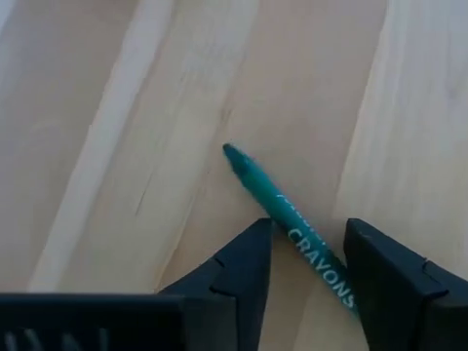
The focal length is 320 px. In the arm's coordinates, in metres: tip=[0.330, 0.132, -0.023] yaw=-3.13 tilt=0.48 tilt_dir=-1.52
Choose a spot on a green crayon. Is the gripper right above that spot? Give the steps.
Green crayon: at (289, 223)
Spot straight below the gripper: (310, 233)
Error right in the picture ≈ -0.008 m
Error up in the picture ≈ 0.004 m
Picture right, in the arm's axes = (cos(yaw), sin(yaw)) = (cos(-3.13), sin(-3.13)) = (-1.000, -0.012)
Picture up, in the arm's axes = (-sin(yaw), cos(yaw)) = (0.012, -1.000)
Move = error right * picture right + error up * picture up = -0.008 * (-1.000, -0.012) + 0.004 * (0.012, -1.000) = (0.008, -0.004) m
Target = tip + move = (0.330, 0.132) + (0.008, -0.004) = (0.338, 0.128) m
Length of the move = sqrt(0.008^2 + (-0.004)^2) = 0.009 m
Lined up (within 0.02 m)? 0.009 < 0.02, so yes
